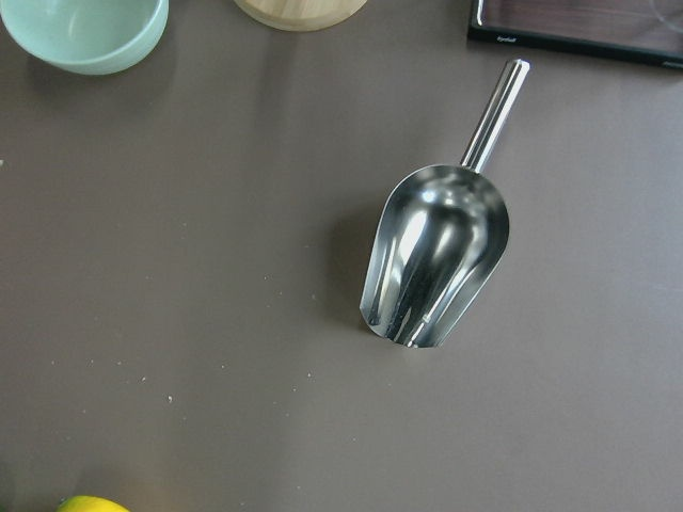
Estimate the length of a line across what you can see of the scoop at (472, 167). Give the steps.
Actual span ≈ 23.8 cm
Opposite edges: (392, 339), (522, 61)
Span in the image = √((522 − 392)² + (339 − 61)²) = 307 px
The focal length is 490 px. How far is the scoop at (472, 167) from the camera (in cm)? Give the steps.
Depth = focal length × actual span ÷ span in the image = 490 × 23.8 ÷ 307 = 38.0 cm
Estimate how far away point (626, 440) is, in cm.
39.4
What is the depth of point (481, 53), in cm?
44.3
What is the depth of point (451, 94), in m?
0.438
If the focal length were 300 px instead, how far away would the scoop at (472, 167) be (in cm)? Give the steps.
Depth = focal length × actual span ÷ span in the image = 300 × 23.8 ÷ 307 = 23.3 cm
